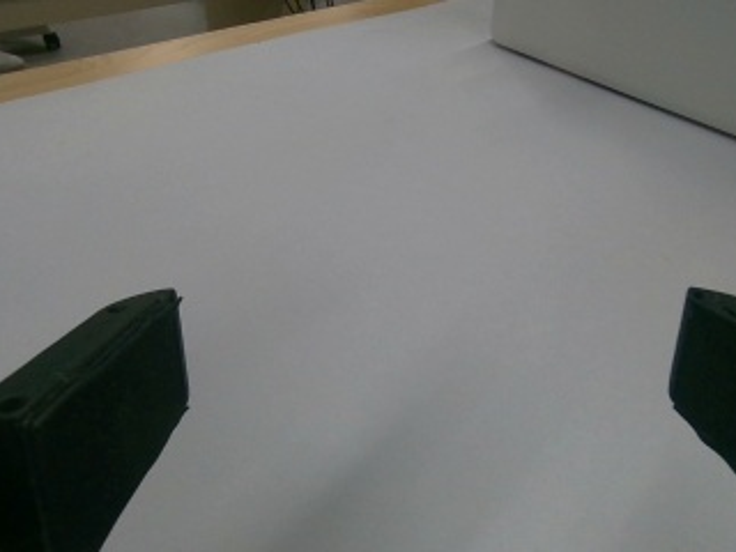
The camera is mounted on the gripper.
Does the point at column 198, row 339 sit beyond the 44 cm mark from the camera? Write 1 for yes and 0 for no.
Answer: 0
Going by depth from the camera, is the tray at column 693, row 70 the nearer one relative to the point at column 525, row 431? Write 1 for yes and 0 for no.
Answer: 0
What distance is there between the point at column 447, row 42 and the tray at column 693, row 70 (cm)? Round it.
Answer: Approximately 19 cm.
